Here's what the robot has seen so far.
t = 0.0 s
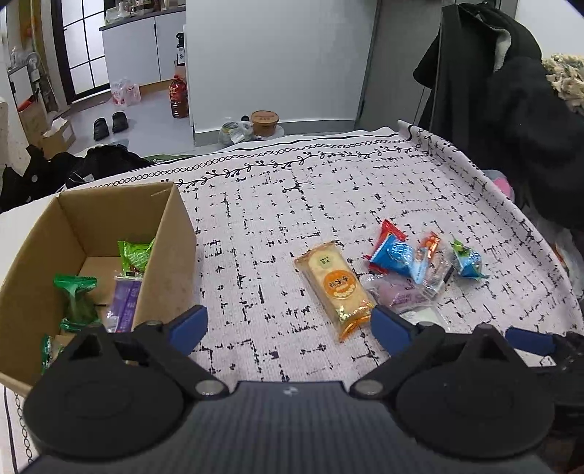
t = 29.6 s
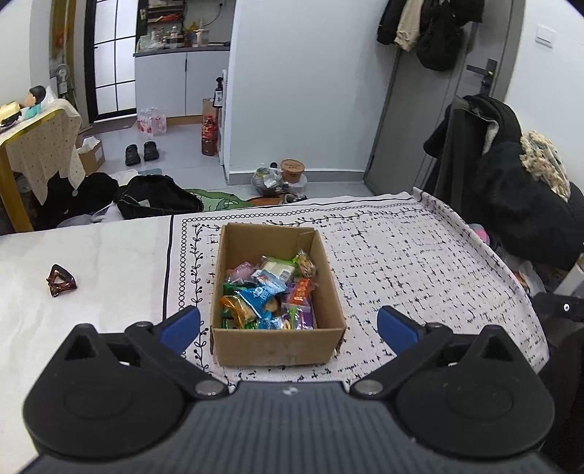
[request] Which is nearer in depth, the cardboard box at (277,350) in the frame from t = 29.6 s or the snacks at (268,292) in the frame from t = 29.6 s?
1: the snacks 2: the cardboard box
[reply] 2
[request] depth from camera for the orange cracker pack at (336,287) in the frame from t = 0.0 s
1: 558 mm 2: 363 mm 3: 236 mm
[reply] 3
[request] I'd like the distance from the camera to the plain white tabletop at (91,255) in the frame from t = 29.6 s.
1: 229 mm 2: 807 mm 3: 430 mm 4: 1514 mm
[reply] 3
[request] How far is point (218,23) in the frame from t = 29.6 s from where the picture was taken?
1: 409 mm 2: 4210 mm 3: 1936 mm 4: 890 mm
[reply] 3
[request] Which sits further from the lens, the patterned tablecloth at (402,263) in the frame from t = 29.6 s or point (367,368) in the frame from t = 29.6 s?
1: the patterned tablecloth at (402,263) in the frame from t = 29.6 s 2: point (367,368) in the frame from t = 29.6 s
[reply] 1
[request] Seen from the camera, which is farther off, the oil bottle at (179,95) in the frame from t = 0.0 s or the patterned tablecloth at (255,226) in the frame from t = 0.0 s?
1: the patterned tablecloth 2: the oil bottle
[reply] 2
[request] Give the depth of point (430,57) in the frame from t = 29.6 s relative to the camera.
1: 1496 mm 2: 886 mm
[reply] 2
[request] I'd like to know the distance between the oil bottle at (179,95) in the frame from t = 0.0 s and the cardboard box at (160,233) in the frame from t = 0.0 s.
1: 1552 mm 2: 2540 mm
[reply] 1
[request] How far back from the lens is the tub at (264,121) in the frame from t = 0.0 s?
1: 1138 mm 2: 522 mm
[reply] 1
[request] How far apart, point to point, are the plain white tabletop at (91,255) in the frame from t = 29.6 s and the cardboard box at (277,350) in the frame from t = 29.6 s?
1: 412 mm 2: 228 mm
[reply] 1
